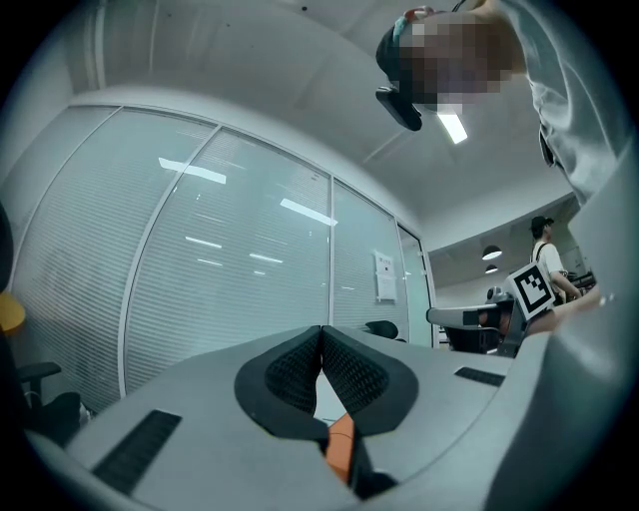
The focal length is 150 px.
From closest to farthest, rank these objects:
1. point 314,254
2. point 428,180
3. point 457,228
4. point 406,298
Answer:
point 314,254, point 406,298, point 457,228, point 428,180

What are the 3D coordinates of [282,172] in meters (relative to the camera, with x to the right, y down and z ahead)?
(-0.320, -0.687, 1.153)

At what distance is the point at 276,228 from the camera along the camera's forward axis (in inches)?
38.48

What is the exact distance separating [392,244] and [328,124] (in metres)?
2.091

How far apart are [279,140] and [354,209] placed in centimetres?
105.0

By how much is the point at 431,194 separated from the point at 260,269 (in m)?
3.595

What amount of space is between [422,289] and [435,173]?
7.923 feet

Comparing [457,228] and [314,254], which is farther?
[457,228]

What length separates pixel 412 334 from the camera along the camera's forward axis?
5.066ft

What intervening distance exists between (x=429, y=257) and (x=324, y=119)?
3274mm

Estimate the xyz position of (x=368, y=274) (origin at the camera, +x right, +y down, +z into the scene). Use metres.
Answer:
(0.449, 0.195, 1.345)

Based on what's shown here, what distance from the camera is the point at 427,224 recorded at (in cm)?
266.8

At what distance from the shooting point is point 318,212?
122.9 cm

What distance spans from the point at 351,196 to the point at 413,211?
194.7 centimetres

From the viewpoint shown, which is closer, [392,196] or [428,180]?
[392,196]

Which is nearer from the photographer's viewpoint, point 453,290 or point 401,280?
point 401,280

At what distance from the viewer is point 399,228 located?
84.86 inches

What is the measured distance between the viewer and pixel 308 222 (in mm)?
1139

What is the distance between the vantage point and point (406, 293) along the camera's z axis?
5.350 ft

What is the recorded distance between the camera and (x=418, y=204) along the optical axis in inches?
114.83

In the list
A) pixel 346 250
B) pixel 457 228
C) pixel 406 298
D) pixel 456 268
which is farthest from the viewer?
pixel 456 268

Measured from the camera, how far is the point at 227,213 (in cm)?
82.1

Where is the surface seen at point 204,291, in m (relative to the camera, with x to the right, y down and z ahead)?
(-0.587, 0.193, 0.641)
